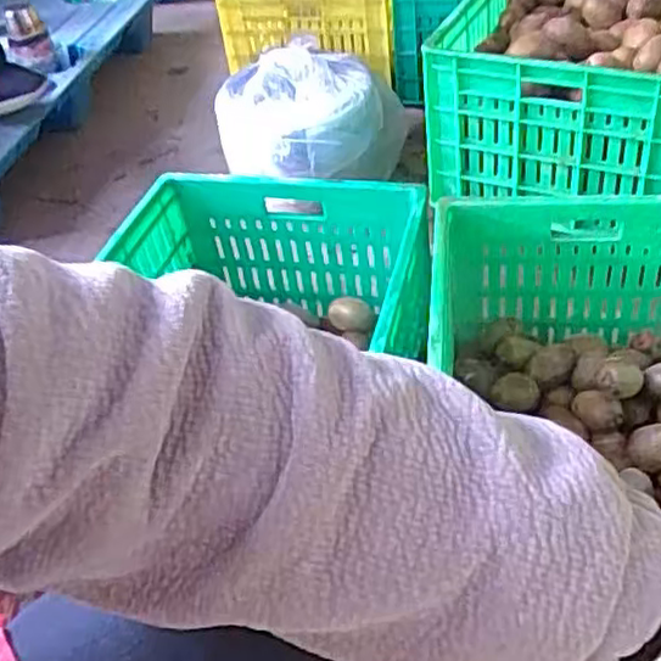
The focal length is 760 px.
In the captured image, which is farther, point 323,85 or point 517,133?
point 323,85

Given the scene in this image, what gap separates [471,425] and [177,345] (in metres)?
0.112

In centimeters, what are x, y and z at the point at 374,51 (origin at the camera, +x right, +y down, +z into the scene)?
(9.1, -58.7, 156.2)

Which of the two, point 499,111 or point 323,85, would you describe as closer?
point 499,111

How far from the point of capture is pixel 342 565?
273 millimetres

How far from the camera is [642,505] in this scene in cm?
29.1

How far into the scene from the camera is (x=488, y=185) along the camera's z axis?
1.052 m

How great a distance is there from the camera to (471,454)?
0.932 ft

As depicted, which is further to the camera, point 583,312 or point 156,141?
point 156,141

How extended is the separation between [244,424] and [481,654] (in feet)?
0.378

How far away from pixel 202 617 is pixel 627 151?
2.662ft

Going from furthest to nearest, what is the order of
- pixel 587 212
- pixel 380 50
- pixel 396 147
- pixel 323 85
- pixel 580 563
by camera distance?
pixel 380 50 → pixel 396 147 → pixel 323 85 → pixel 587 212 → pixel 580 563

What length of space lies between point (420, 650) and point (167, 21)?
2.134 metres

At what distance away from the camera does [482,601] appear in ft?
0.896

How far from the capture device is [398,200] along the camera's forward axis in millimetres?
917

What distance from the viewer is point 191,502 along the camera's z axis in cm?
28.3

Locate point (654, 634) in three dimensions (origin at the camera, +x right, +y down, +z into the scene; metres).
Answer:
(0.116, 0.109, 0.277)

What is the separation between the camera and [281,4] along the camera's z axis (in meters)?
1.492

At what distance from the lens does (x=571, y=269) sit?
2.957 ft

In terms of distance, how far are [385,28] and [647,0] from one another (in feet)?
1.976

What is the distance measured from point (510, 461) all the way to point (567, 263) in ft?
2.207

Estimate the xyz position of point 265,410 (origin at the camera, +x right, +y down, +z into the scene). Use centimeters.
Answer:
(-2.2, 2.7, 27.2)

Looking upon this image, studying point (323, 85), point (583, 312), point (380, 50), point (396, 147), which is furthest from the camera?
point (380, 50)
